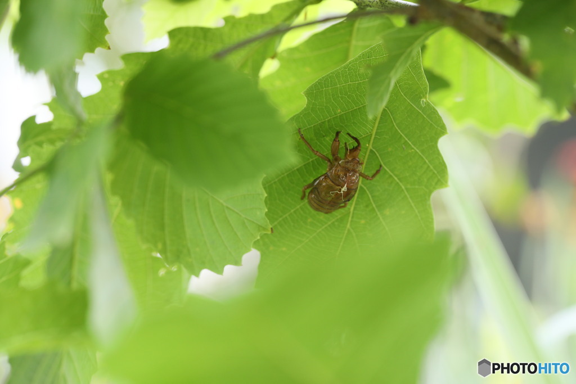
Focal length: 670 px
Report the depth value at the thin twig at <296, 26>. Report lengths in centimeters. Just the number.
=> 21.2
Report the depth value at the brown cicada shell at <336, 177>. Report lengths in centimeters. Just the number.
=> 25.3
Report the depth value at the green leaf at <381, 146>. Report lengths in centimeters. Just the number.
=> 22.1
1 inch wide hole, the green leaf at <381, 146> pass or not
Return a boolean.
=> False
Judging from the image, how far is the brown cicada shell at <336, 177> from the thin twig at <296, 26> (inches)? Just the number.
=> 2.5
